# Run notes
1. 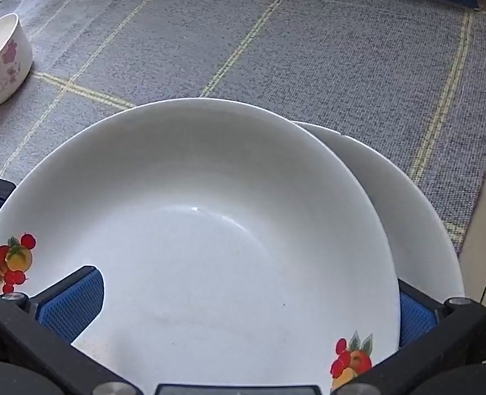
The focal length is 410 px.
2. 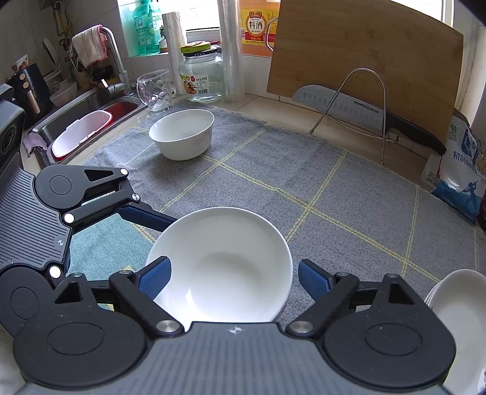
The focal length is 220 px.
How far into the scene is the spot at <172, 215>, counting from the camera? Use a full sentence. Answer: The spot at <172, 215> has a depth from the camera of 29.1 cm.
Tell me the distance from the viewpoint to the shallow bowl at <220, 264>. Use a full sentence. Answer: The camera is separated from the shallow bowl at <220, 264> by 17.9 cm.
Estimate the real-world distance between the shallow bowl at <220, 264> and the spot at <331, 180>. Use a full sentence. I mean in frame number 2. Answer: The direct distance between the shallow bowl at <220, 264> and the spot at <331, 180> works out to 22.2 cm.
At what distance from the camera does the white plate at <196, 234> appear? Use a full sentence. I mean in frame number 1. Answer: The camera's distance to the white plate at <196, 234> comes out to 16.6 cm.
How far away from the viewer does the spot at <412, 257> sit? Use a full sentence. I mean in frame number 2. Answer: The depth of the spot at <412, 257> is 21.8 cm.
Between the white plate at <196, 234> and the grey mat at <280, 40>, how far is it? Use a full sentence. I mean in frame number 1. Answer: The distance separating the grey mat at <280, 40> and the white plate at <196, 234> is roughly 16.8 cm.
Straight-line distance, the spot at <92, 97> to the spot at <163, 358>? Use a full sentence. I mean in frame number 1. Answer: In the real scene, the spot at <92, 97> and the spot at <163, 358> are separated by 23.9 cm, point to point.
